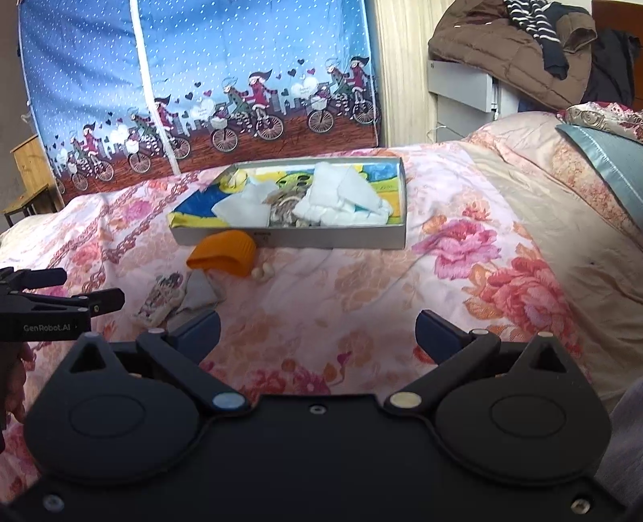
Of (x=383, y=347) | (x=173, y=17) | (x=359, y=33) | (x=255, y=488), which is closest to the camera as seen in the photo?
(x=255, y=488)

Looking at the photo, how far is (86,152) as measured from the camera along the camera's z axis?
83.3cm

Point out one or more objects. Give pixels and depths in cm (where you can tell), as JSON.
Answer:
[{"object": "wooden stool", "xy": [25, 198]}, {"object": "blue-grey pillow", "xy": [607, 161]}, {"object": "small cartoon-figure plush", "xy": [161, 299], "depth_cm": 35.9}, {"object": "shallow grey tray", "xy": [289, 238], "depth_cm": 37.4}, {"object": "orange band", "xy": [223, 255]}, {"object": "grey cloth", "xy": [199, 287], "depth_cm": 35.9}]

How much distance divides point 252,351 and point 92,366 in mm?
222

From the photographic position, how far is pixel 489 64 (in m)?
0.559

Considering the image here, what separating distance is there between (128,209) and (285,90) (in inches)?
26.50

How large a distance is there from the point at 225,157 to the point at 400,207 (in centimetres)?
80.5

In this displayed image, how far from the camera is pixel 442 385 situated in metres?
0.061

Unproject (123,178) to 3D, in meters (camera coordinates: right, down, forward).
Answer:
(-0.758, -0.282, 0.940)

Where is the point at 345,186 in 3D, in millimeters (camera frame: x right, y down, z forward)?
(32, -86, 386)

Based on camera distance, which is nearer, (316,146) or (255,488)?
(255,488)

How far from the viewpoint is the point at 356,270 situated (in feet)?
1.141

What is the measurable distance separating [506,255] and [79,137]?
4.333ft

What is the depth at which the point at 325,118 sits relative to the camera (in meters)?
1.052

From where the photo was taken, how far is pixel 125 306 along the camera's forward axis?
0.355 m

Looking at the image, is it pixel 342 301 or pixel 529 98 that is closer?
pixel 342 301

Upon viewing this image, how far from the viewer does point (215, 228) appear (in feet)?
1.303

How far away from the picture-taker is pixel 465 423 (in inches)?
1.84
